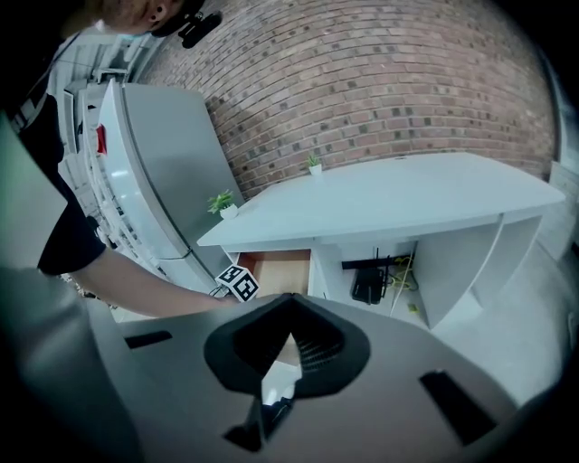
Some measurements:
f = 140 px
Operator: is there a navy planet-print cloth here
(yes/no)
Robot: no
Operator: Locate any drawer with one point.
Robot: (282,270)
